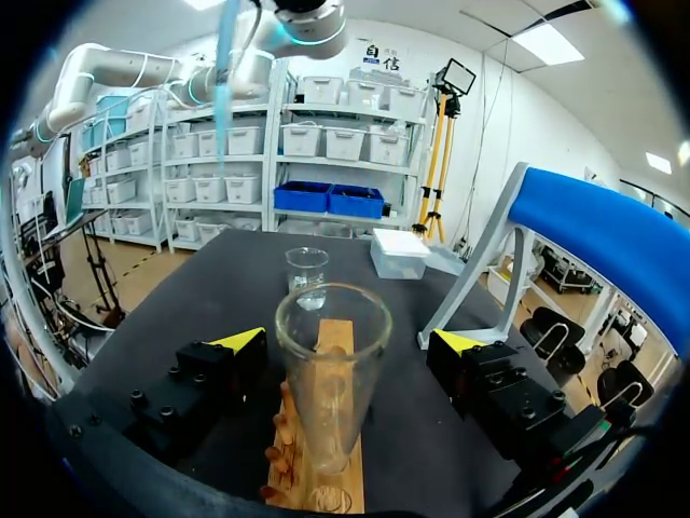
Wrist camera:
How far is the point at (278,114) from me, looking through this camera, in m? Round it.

1.44

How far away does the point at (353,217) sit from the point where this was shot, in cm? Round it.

171

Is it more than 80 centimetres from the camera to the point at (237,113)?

yes

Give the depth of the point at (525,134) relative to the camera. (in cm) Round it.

191

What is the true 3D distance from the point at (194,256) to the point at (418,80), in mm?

2418

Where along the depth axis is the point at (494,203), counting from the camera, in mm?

2291

